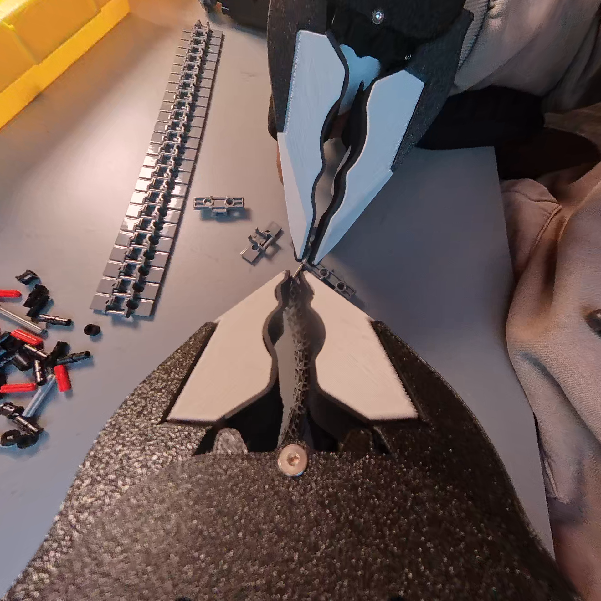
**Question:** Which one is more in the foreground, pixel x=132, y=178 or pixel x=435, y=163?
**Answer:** Pixel x=132, y=178.

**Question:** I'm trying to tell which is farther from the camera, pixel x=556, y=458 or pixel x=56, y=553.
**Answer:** Pixel x=556, y=458.

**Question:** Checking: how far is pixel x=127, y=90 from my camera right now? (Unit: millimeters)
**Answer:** About 225 mm.

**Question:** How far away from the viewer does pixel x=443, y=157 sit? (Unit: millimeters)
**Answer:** About 242 mm.

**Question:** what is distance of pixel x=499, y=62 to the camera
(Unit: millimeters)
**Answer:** About 210 mm.

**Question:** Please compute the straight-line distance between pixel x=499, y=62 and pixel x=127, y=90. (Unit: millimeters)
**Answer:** About 321 mm.

